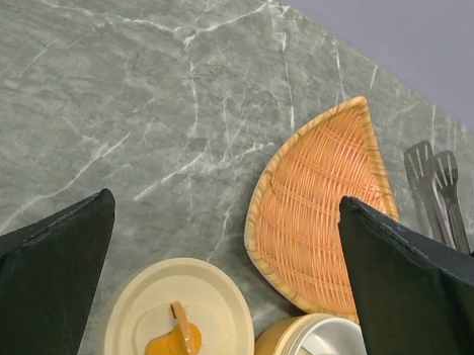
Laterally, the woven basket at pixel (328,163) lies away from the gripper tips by 9.7 centimetres to the right.
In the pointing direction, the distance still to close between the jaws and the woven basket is 18.2 centimetres.
